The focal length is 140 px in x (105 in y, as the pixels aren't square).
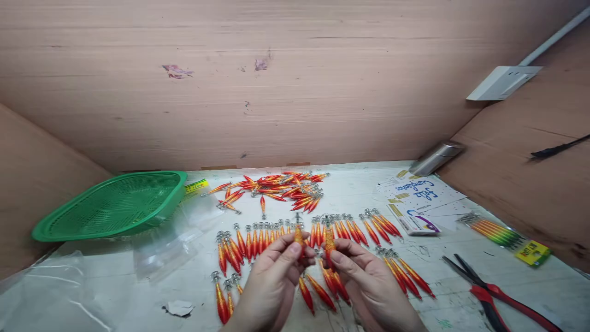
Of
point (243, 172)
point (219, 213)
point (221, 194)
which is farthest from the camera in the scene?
point (243, 172)

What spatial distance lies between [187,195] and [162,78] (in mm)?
449

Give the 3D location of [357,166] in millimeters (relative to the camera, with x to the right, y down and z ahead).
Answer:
(287, -2, 617)

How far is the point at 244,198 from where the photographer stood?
48.5cm

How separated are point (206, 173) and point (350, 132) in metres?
0.552

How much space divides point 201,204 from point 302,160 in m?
0.391

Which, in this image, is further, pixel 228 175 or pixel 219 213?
pixel 228 175

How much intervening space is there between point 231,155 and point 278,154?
6.31 inches

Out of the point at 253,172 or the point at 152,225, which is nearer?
the point at 152,225

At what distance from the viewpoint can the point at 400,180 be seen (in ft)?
1.860

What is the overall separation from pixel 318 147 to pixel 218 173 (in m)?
0.401

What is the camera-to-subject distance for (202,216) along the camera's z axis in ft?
1.419

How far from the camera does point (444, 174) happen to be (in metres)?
0.547

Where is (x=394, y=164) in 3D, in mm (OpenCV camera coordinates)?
(459, -14, 635)

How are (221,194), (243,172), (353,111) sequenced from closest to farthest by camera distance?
(353,111) < (221,194) < (243,172)

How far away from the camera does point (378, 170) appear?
60.5cm

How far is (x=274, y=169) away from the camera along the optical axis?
57.0cm

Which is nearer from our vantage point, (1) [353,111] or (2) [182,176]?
(1) [353,111]

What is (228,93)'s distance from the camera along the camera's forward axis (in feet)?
1.067

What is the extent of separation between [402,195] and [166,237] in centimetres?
73.5

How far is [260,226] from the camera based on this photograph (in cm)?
40.0

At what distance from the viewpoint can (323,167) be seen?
0.589 m

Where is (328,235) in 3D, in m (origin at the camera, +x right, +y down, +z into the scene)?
(0.053, 0.129, 0.204)
